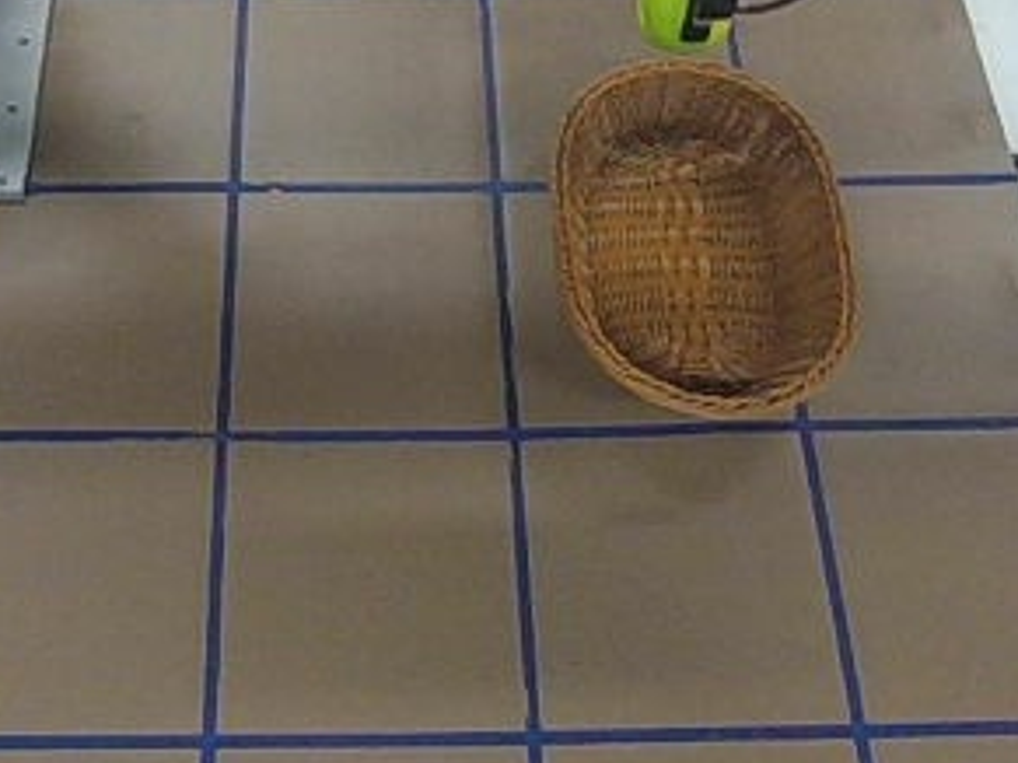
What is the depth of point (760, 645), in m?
0.977
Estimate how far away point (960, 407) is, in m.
1.067
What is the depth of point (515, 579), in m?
1.004
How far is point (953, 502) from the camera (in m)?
1.030
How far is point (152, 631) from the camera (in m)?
0.988
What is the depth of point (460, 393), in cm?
108.4
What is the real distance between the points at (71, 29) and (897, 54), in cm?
81.3
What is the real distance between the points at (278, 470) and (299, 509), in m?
0.038
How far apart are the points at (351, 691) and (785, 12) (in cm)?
79.0
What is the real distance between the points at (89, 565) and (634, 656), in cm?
42.8
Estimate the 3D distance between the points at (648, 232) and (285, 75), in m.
0.380
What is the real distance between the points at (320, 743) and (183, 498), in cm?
21.8
